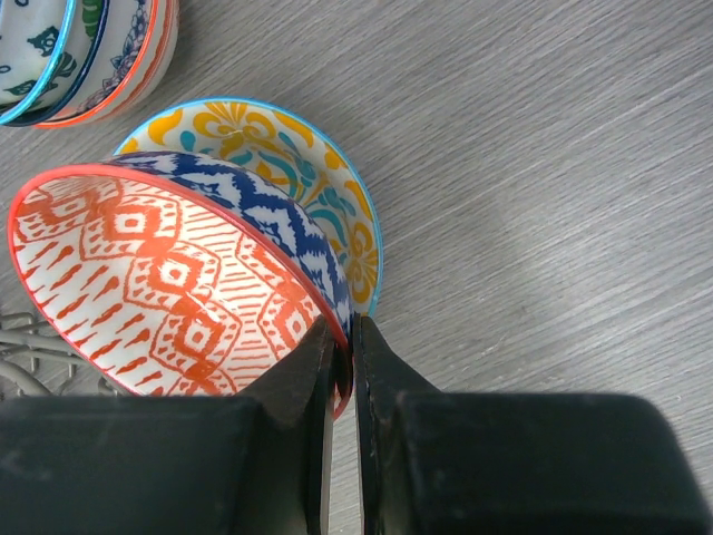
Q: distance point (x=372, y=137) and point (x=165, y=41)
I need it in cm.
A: Around 10.3 centimetres
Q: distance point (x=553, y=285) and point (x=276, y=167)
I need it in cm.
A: Around 14.3 centimetres
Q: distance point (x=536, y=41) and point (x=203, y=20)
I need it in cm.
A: Around 17.1 centimetres
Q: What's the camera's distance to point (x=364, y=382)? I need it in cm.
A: Around 8.7 centimetres
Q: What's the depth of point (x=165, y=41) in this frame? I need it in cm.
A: Around 19.0 centimetres
